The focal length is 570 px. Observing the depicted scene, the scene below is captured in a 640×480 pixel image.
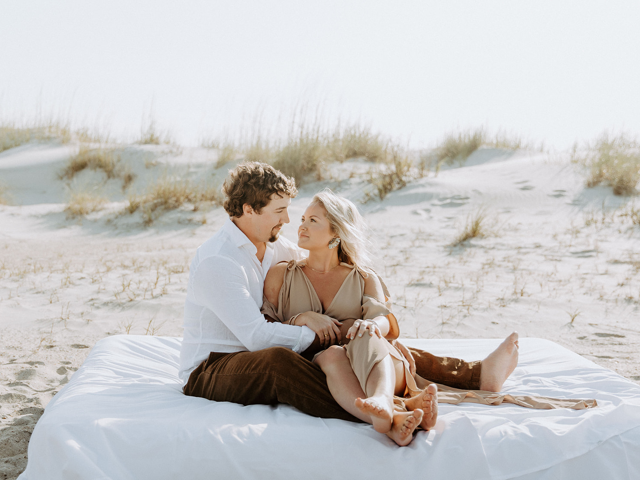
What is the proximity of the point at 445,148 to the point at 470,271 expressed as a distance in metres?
9.37

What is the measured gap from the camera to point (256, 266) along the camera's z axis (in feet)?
10.3

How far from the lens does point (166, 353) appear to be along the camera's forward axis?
153 inches

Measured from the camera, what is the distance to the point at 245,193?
3.01 meters

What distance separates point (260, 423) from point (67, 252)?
7315 mm

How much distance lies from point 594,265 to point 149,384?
5972mm

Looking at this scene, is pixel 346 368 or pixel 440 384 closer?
pixel 346 368

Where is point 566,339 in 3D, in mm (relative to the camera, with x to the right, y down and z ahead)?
(2156, 870, 4959)

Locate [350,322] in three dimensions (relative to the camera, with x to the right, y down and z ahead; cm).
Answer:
(17, 44, 308)

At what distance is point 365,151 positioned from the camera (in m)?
13.4

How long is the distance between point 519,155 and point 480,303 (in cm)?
1028

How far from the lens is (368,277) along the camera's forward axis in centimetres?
324

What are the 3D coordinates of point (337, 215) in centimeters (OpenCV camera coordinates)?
(10, -14, 318)

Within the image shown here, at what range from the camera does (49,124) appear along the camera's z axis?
16.9 meters

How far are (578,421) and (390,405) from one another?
2.85 feet

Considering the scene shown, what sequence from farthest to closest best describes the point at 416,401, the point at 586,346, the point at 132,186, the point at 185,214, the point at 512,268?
the point at 132,186 > the point at 185,214 > the point at 512,268 > the point at 586,346 > the point at 416,401

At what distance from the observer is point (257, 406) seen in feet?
9.04

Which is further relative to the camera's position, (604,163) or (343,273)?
(604,163)

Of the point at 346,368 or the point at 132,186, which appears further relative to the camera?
the point at 132,186

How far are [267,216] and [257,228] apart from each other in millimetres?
91

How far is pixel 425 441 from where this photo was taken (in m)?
2.41

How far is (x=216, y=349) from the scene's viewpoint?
3.04 meters

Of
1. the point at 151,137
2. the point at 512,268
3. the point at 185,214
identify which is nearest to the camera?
the point at 512,268
